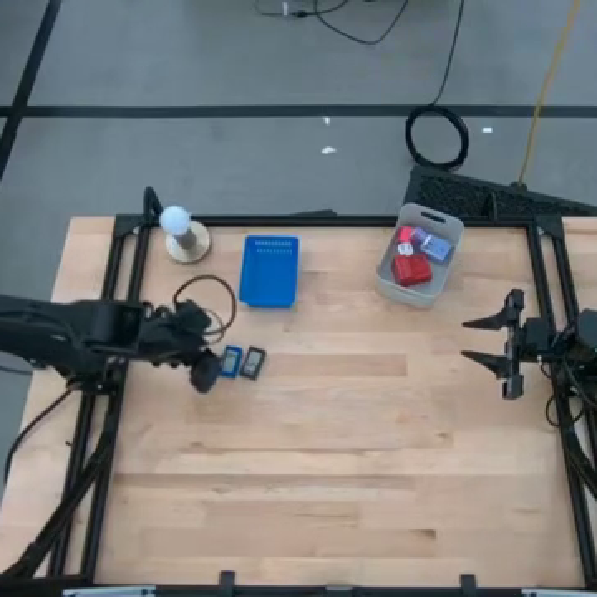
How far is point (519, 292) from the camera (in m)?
0.886
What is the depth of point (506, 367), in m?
0.845
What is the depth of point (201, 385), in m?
0.860
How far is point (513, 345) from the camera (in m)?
0.882
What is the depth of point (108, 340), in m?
0.753
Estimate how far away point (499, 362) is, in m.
0.856
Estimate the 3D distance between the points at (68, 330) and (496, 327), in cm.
67.3
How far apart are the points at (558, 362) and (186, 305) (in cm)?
61.9
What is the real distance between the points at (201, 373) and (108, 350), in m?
0.161
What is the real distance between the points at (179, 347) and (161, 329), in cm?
3.9
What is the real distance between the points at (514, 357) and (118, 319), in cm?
62.1
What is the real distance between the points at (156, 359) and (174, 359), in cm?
3.6
